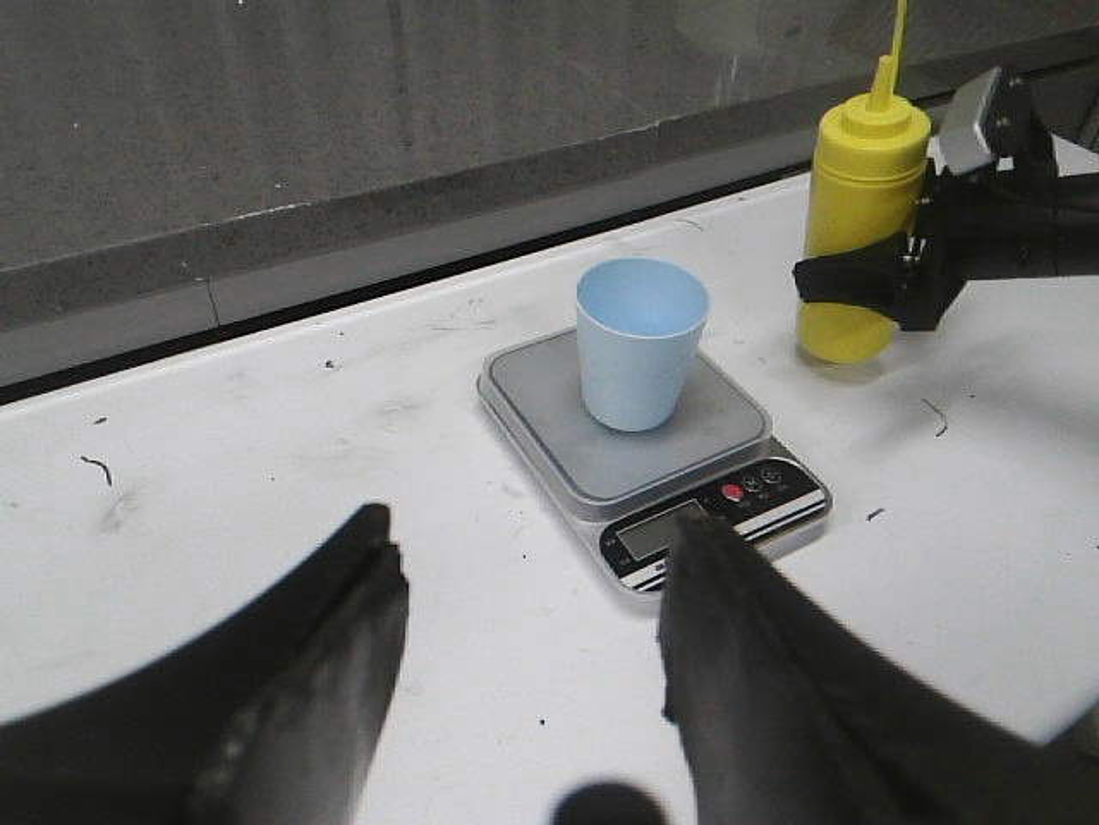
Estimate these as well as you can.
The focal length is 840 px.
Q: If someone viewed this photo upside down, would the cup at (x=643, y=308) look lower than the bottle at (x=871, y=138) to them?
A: no
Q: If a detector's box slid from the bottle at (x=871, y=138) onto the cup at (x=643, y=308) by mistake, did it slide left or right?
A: left
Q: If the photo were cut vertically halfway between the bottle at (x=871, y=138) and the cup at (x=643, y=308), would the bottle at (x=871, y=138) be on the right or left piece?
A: right
